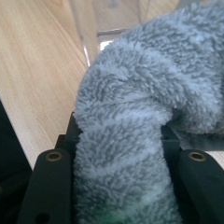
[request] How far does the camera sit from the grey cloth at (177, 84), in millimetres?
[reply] About 80 mm
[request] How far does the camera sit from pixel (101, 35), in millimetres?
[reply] About 196 mm
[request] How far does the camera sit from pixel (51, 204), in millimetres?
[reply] About 51 mm
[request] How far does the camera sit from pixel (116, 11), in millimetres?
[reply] About 203 mm
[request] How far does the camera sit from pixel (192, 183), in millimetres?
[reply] About 63 mm
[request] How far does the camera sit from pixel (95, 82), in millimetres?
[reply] About 80 mm
